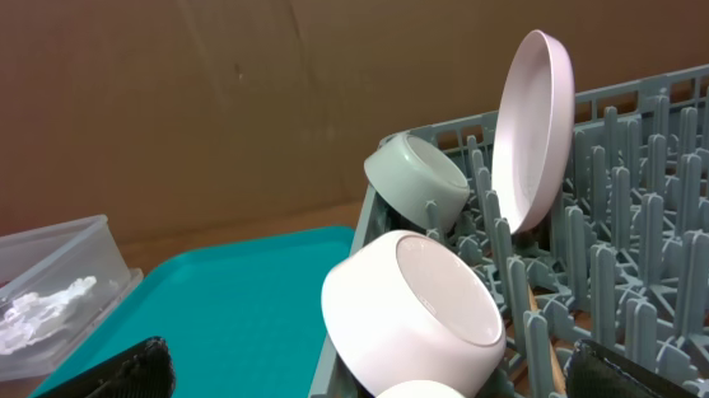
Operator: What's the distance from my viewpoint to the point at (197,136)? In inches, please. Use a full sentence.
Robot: Relative to the camera, the point at (197,136) sits at a depth of 25.9 inches.
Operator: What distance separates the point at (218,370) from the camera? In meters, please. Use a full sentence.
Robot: The z-distance from the camera to the point at (218,370) is 0.382 meters.
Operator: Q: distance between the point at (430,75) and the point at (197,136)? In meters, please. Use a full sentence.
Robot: Going straight from the point at (430,75) to the point at (197,136) covers 0.369 meters.
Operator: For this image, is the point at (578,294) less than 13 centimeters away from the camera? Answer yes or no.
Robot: No
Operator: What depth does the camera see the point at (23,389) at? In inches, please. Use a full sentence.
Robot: The camera is separated from the point at (23,389) by 17.4 inches.
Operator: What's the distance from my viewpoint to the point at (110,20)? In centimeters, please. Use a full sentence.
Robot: The point at (110,20) sits 60.1 centimeters from the camera.
